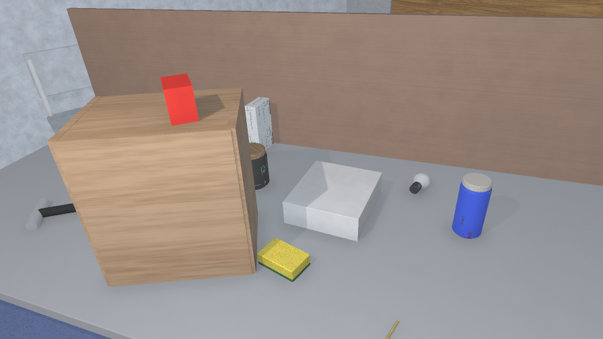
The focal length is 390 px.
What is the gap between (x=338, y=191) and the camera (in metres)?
0.99

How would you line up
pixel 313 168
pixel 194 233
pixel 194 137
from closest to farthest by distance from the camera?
pixel 194 137 < pixel 194 233 < pixel 313 168

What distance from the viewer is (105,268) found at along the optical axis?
808 millimetres

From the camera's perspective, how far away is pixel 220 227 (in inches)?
30.58

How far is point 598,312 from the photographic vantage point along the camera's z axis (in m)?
0.73

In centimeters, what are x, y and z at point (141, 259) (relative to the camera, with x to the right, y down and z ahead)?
(-32.7, 18.5, 80.4)

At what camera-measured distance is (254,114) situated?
1.23 metres

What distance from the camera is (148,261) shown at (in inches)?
31.82

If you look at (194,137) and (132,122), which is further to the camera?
(132,122)

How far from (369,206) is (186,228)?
1.474ft

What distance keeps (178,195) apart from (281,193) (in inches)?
16.41

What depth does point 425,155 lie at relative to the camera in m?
1.25

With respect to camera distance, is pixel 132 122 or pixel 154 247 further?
pixel 154 247

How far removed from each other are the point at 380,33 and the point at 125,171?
0.78 meters

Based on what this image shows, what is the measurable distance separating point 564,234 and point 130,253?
965 millimetres

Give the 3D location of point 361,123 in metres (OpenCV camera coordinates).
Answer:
(0.195, -0.150, 1.274)

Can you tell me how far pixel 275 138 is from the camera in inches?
55.93

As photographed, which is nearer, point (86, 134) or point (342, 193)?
point (86, 134)

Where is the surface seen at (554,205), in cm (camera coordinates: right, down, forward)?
(65.1, 9.2, 100.9)

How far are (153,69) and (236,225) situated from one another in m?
0.93

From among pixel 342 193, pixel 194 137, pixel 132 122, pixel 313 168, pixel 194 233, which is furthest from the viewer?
pixel 313 168

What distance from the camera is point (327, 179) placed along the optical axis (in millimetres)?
1039

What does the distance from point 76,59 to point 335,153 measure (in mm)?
2027
